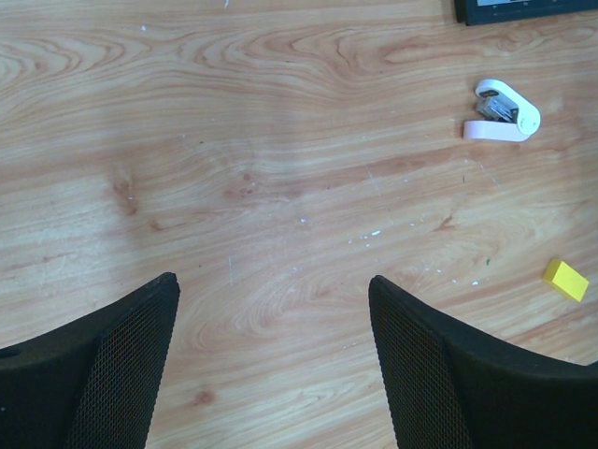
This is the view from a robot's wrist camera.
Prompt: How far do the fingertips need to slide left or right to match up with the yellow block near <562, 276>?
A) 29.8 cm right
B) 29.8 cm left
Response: A) 29.8 cm right

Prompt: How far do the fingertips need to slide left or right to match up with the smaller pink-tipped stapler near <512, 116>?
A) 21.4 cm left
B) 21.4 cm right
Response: B) 21.4 cm right

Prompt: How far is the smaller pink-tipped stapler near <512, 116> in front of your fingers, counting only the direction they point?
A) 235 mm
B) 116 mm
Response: A) 235 mm

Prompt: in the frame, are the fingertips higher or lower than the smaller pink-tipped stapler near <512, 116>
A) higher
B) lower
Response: B) lower

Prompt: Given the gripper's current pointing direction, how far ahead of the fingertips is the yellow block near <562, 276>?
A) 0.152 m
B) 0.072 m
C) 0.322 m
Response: A) 0.152 m

